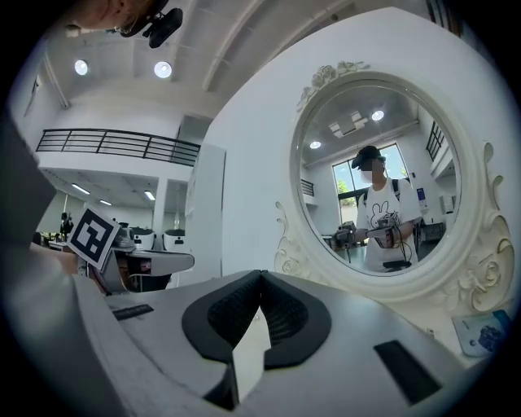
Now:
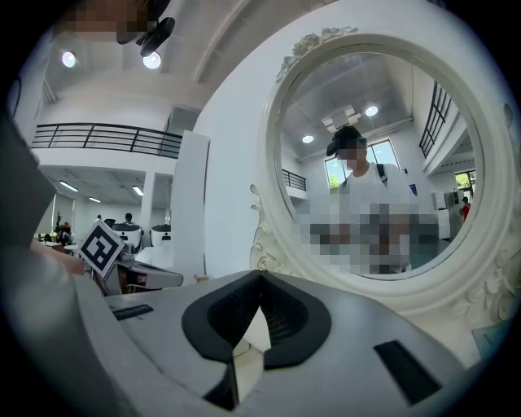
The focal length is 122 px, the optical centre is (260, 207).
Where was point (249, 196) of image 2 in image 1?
[274, 211]
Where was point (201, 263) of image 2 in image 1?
[218, 267]
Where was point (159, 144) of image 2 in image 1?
[170, 151]
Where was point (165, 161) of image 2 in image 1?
[177, 168]
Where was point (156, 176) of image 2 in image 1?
[169, 182]
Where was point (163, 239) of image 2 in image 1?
[175, 243]
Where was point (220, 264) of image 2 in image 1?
[239, 268]
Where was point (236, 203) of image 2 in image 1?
[258, 214]
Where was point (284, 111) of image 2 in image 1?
[303, 137]
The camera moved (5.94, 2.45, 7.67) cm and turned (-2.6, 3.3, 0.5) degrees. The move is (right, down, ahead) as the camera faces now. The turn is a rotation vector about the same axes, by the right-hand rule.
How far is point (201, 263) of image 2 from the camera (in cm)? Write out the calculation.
Match in image 1: (218, 267)
Lens distortion: too large to triangulate
Depth by eye ≈ 89.0 cm
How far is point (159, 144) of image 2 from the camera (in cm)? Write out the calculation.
Match in image 1: (170, 151)
Lens distortion: too large to triangulate
Depth by eye ≈ 270.2 cm
